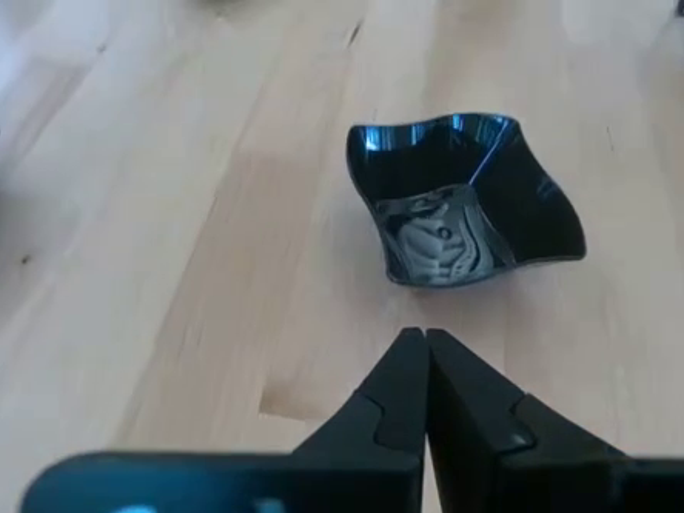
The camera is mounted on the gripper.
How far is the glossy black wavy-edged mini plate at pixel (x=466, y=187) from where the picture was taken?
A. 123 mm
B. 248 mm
B
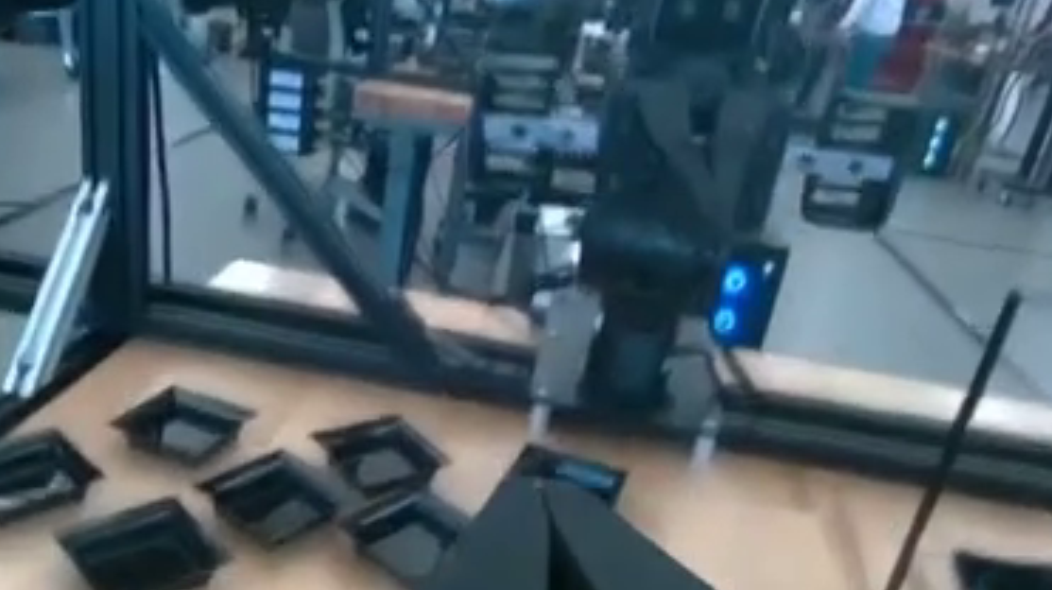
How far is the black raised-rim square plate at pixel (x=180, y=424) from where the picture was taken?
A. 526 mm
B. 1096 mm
A
